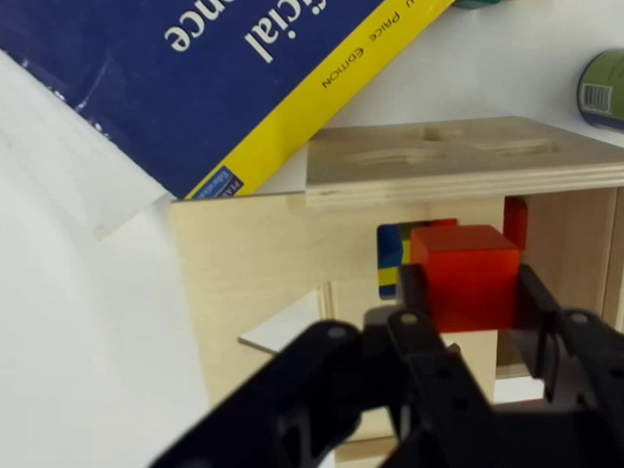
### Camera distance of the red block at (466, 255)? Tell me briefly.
From where the picture was taken, the red block at (466, 255) is about 6.1 inches away.

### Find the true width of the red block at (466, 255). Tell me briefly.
The red block at (466, 255) is roughly 1.1 inches across.

